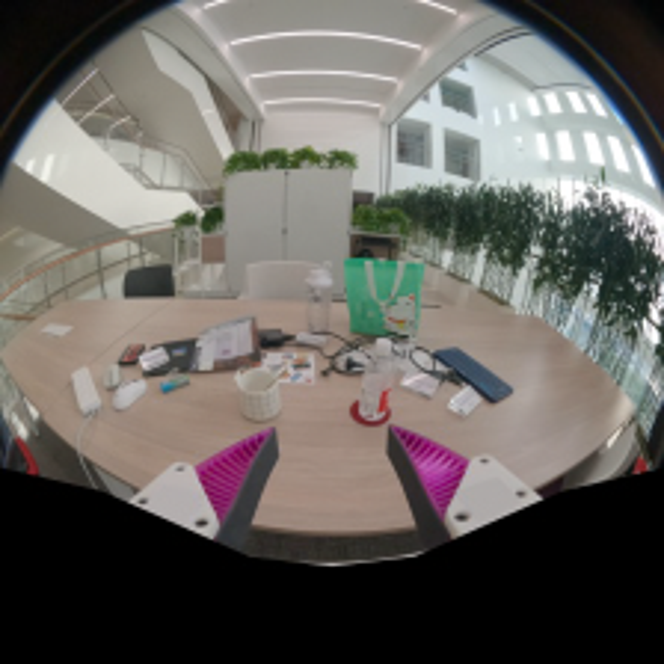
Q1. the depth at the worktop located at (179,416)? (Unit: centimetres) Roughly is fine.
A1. Close to 47 cm.

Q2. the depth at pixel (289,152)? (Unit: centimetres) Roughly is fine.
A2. Close to 259 cm.

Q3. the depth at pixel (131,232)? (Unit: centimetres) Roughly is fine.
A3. Close to 314 cm.

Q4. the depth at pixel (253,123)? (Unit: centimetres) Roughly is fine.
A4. Close to 604 cm.

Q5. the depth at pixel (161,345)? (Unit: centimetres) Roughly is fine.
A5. Close to 70 cm.

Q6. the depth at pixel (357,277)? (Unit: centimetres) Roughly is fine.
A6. Close to 81 cm.

